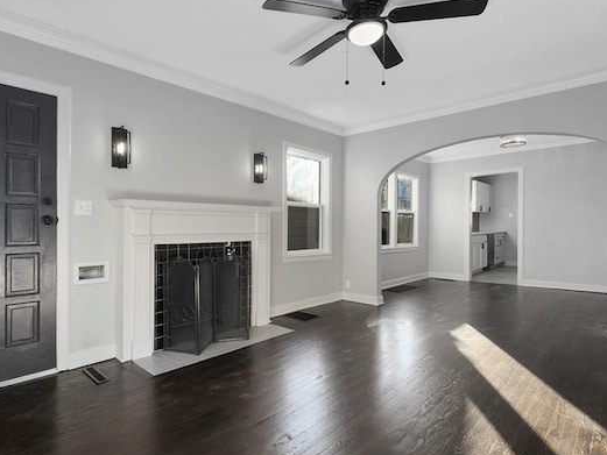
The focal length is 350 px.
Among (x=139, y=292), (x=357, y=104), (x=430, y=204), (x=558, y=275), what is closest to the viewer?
(x=139, y=292)

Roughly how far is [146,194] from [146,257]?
0.64m

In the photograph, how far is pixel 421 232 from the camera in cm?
807

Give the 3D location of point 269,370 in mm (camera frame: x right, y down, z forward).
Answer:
(-290, 1200, 2872)

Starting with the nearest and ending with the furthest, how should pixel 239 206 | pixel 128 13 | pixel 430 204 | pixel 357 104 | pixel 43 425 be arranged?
pixel 43 425
pixel 128 13
pixel 239 206
pixel 357 104
pixel 430 204

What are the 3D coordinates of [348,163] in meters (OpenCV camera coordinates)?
(0.71, -1.03, 5.68)

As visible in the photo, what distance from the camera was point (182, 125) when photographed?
139 inches

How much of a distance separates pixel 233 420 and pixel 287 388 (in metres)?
0.55

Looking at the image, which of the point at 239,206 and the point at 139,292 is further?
the point at 239,206

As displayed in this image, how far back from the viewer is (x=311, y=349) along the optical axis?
133 inches

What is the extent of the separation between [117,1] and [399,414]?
11.1 ft

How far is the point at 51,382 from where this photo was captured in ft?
8.23

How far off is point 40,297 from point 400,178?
21.5 ft

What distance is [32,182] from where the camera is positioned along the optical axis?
8.45 ft

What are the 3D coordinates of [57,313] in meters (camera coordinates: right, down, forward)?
(-2.02, 0.71, 2.68)

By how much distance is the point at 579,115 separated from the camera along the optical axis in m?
3.87

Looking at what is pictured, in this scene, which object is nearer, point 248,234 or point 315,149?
point 248,234

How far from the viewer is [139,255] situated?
2974 mm

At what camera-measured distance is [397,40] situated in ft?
9.91

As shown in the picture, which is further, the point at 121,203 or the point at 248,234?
the point at 248,234

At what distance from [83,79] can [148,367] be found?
99.0 inches

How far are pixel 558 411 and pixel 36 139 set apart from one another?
424 cm

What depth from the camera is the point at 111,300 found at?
3.00 meters
